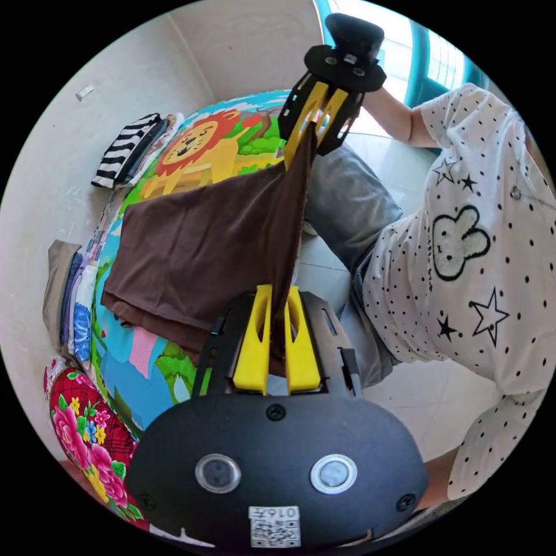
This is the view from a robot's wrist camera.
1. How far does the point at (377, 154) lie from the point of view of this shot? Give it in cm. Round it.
Roughly 120 cm
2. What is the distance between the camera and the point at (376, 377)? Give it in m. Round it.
Roughly 0.38 m
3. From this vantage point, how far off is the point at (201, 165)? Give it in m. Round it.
Roughly 0.43 m
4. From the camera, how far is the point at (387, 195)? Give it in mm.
Roughly 459 mm
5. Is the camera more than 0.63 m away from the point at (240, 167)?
No
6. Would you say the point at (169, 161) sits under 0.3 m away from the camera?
No
